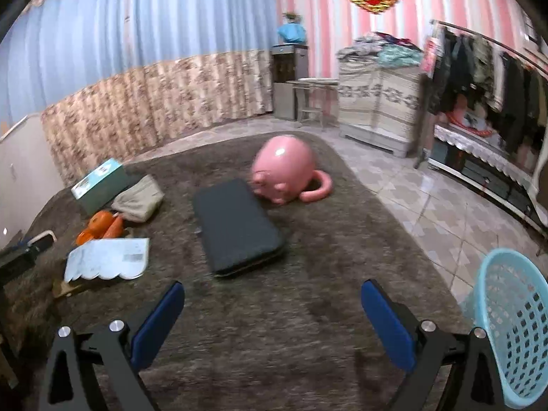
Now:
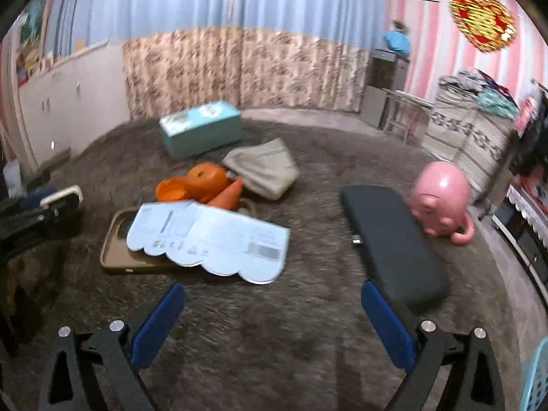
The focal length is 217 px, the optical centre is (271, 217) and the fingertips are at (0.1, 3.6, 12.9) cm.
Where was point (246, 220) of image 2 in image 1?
[122, 240]
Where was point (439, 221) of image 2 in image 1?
[275, 189]
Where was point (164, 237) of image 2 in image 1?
[80, 266]
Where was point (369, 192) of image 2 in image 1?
[215, 190]
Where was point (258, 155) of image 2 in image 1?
[134, 193]
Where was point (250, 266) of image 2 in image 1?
[125, 268]
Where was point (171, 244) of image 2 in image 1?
[83, 269]
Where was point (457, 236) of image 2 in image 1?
[304, 195]
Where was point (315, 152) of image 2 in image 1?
[182, 173]
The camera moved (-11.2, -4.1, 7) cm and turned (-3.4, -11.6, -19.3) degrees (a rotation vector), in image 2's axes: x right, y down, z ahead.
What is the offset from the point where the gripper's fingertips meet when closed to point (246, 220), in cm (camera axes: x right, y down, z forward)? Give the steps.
Match in image 1: (122, 240)
Lens distortion: too large to triangulate
Estimated depth ≈ 16.8 cm
Right of the camera = (x − centre x) × depth ÷ focal length = (246 − 271) × 16.8 ÷ 217 = -1.9 cm
Down from the camera = (y − centre y) × depth ÷ focal length = (220 − 217) × 16.8 ÷ 217 = 0.2 cm
From the fingertips = (right, down, depth) − fingertips = (-1.9, 0.2, 16.8) − (0.1, 3.6, 12.9) = (-2.0, -3.4, 3.9) cm
Between the fingers? no
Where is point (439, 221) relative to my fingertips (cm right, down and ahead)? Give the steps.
Match in image 1: (275, 189)
Lens distortion: too large to triangulate
Estimated depth ≈ 18.3 cm
Right of the camera ≈ 18.1 cm
Down from the camera ≈ 0.4 cm
From the fingertips = (right, down, depth) − fingertips = (18.1, 0.4, 18.3) − (0.1, 3.6, 12.9) = (18.0, -3.2, 5.4) cm
Between the fingers? no
